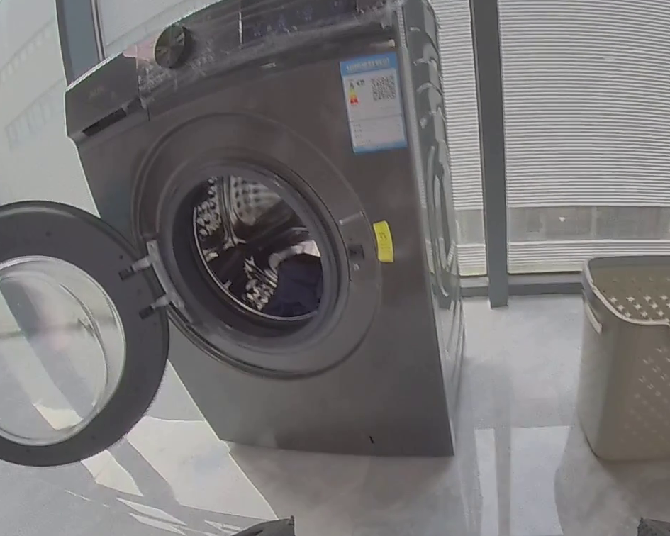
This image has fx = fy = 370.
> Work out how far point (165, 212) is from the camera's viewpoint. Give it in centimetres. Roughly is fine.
62
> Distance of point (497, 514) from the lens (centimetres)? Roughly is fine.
51
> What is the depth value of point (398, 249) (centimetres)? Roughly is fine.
49
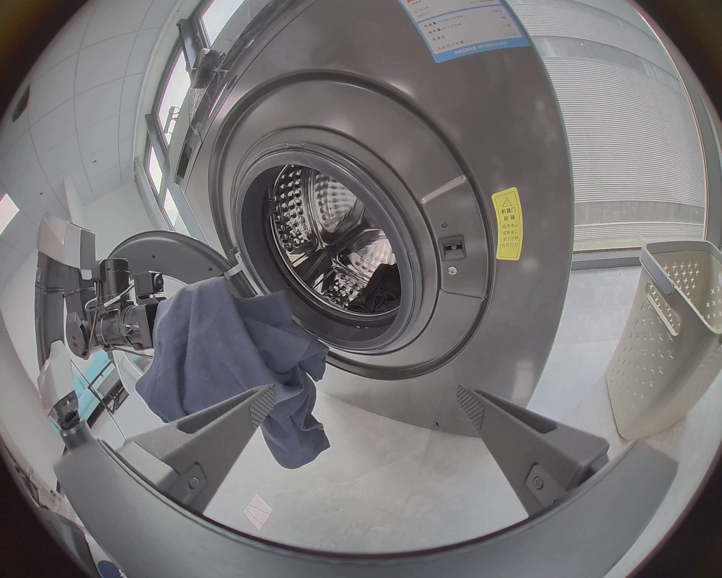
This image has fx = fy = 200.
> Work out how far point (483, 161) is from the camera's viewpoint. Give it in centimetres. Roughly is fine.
10
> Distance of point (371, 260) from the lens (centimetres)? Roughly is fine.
57
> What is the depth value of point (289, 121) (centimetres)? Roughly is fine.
15
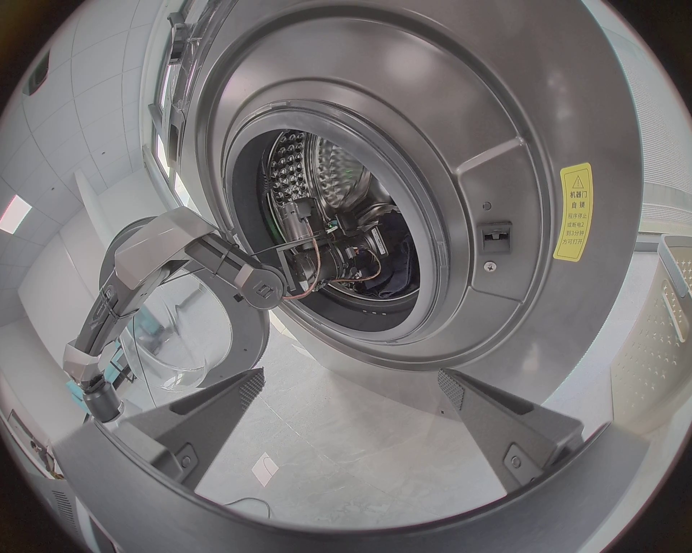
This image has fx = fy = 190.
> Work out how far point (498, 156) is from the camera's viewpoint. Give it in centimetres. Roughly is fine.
7
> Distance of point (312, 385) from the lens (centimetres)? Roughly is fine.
59
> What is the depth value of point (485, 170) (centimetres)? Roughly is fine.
8
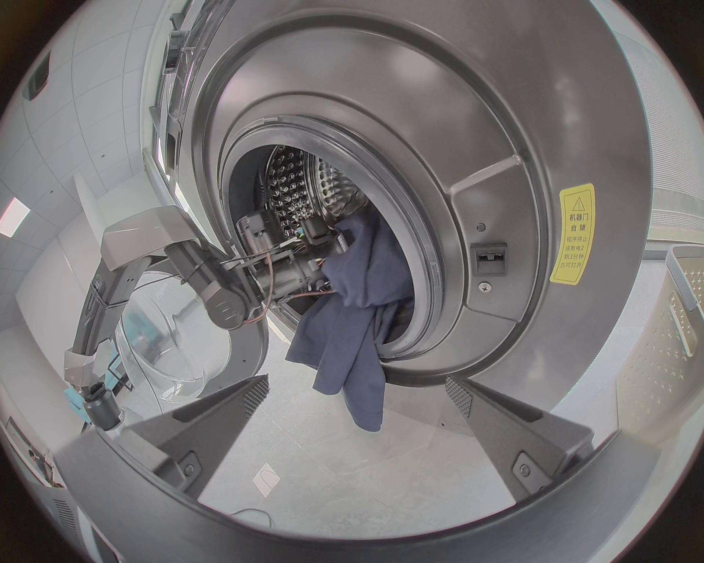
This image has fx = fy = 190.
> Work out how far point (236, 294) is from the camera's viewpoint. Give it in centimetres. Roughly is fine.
21
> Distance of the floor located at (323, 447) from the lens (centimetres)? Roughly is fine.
42
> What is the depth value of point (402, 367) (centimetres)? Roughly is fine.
25
